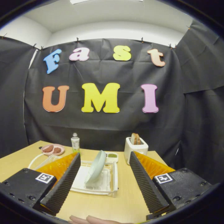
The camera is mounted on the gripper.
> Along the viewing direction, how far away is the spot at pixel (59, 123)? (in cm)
I'd estimate 85.7 centimetres.
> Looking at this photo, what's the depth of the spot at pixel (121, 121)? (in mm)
873 millimetres from the camera.
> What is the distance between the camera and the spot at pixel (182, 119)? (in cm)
85.2 centimetres, roughly.
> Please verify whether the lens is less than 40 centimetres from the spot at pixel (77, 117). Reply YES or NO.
NO
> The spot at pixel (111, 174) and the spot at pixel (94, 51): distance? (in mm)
About 1229 millimetres.
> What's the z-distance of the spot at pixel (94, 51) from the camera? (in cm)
That's 87.5 centimetres.
